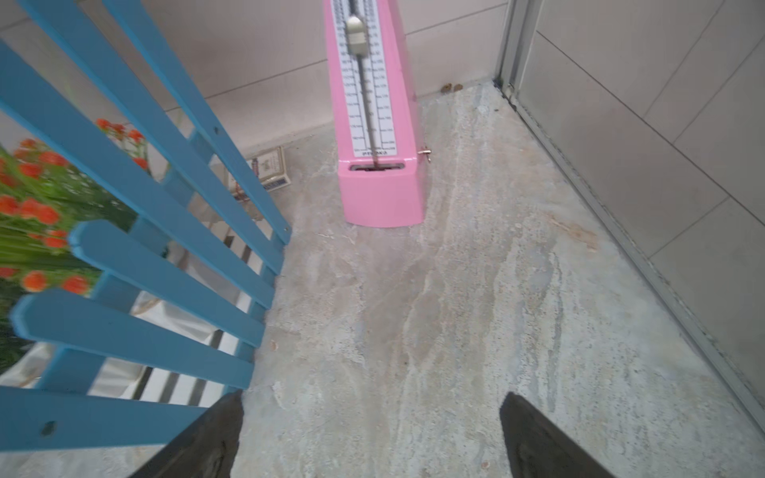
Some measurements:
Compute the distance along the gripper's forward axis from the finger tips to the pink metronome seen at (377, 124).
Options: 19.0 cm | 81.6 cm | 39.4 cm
19.0 cm
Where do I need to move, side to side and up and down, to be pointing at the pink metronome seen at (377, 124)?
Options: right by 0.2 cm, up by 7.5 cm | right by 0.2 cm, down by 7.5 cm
right by 0.2 cm, up by 7.5 cm
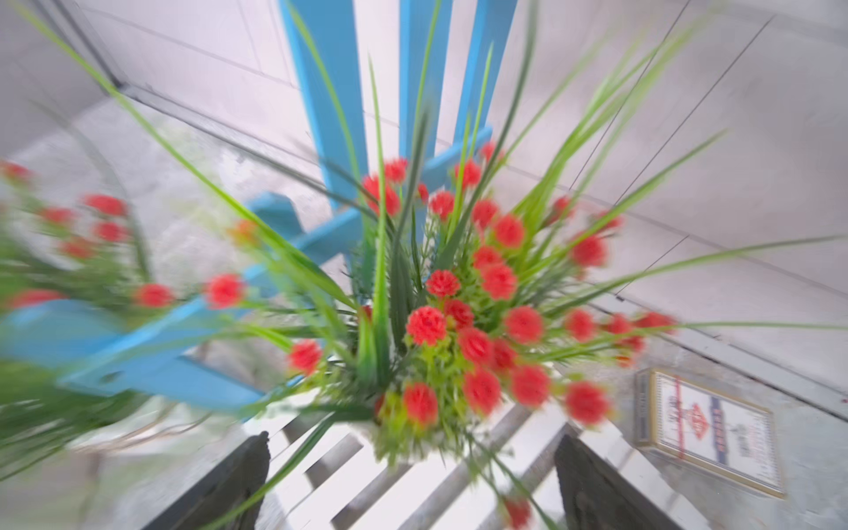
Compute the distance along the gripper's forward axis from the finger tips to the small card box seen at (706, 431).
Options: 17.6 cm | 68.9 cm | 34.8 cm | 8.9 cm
8.9 cm
